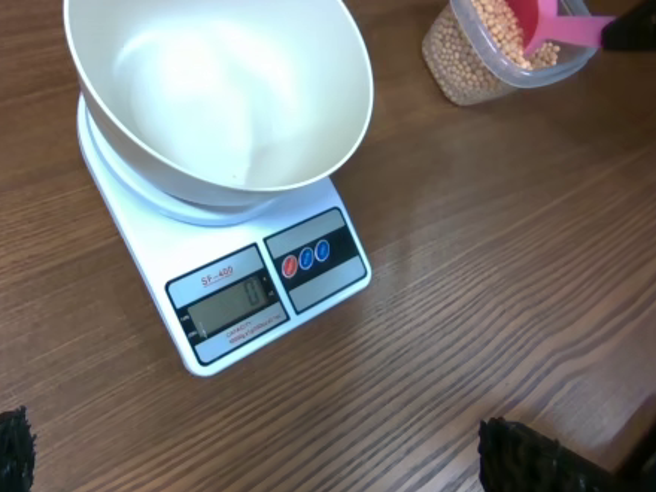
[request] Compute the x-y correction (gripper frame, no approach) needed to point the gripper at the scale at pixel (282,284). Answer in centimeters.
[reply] 1.0 cm right, 7.6 cm down
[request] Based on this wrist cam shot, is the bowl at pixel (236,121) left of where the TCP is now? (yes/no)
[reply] Yes
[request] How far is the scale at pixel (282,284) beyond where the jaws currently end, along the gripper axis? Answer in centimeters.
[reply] About 21.1 cm
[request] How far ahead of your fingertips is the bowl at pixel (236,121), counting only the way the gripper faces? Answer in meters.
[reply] About 0.253 m
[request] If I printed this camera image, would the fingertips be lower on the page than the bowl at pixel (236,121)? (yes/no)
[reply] Yes
